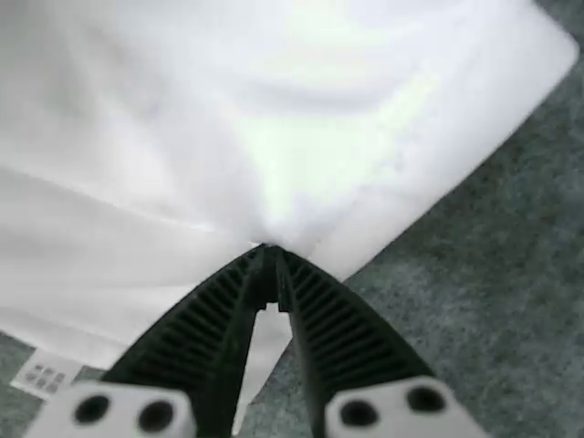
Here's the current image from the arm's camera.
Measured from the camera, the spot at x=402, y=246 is 12.4 centimetres away.
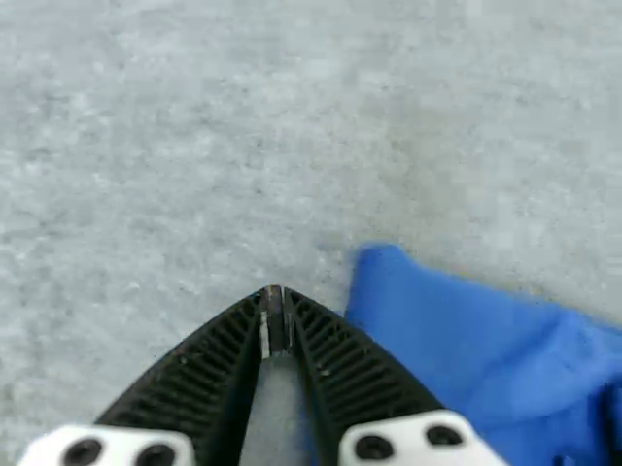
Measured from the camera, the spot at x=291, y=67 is 13.6 centimetres away.
